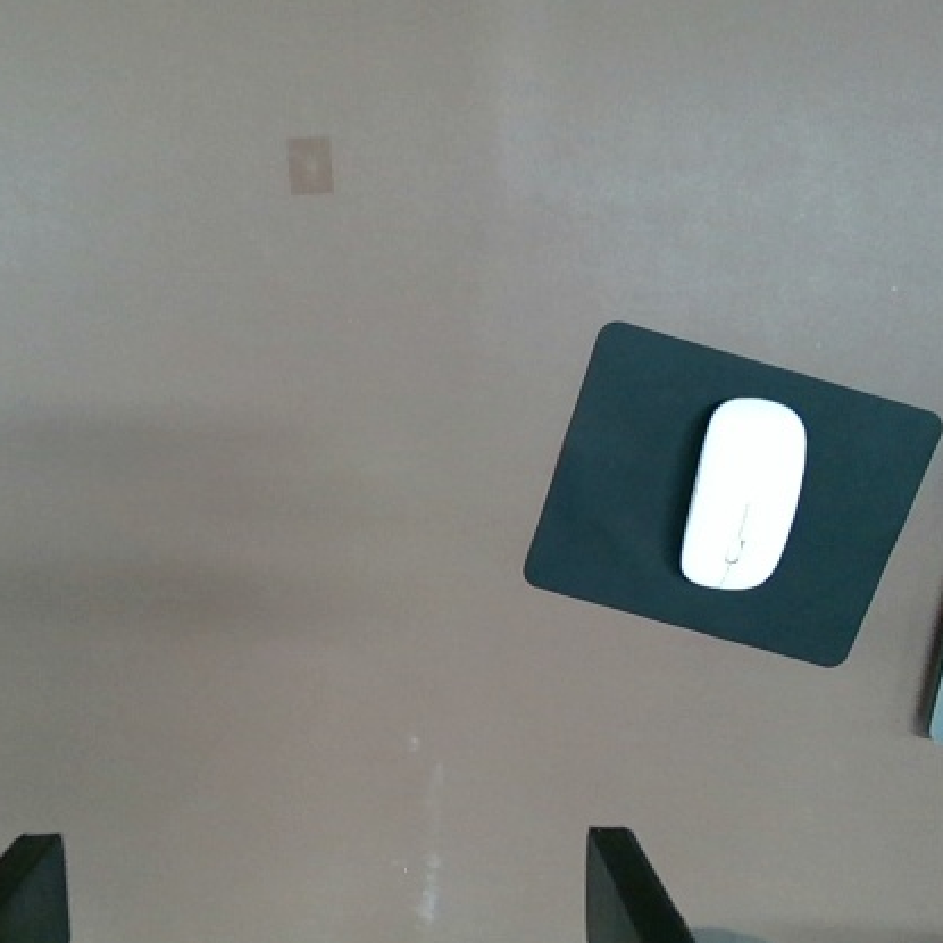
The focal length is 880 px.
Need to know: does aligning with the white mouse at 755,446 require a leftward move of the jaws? No.
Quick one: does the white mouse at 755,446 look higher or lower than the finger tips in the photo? Higher.
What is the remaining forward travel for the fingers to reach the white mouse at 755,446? Approximately 13.1in.
